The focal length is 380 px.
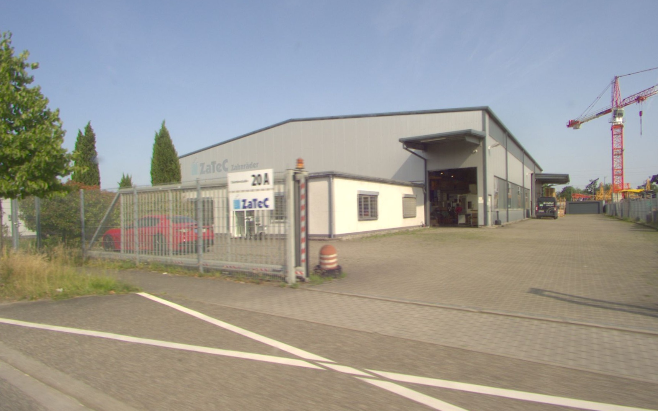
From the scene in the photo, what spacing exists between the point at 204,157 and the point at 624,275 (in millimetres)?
38805

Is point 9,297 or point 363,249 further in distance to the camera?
point 363,249

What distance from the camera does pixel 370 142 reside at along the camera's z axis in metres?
29.7

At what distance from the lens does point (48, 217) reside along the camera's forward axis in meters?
13.9

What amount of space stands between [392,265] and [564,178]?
5365 centimetres

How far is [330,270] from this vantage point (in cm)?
765

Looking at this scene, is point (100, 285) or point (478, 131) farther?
point (478, 131)

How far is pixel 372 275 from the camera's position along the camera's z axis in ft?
26.5

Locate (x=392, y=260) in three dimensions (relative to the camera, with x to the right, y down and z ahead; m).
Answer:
(1.81, 1.48, 10.55)

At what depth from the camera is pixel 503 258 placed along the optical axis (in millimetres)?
10799

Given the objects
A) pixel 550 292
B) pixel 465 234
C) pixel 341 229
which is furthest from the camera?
pixel 465 234

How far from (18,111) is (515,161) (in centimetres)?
3823

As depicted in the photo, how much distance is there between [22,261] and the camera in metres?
7.81

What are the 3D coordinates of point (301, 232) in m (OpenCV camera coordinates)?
(-0.52, 0.51, 7.36)

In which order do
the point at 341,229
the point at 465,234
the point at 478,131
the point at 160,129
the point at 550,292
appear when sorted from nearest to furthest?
1. the point at 550,292
2. the point at 341,229
3. the point at 465,234
4. the point at 160,129
5. the point at 478,131

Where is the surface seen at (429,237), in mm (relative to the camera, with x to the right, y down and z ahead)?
(4858, 1496, 18176)

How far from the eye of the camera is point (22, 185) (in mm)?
7731

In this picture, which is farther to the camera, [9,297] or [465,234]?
[465,234]

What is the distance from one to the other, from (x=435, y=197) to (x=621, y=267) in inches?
1382

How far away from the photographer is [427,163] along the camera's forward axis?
27.2m

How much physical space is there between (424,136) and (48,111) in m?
18.9

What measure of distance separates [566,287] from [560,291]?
1.66ft

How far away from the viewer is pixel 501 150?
2974cm
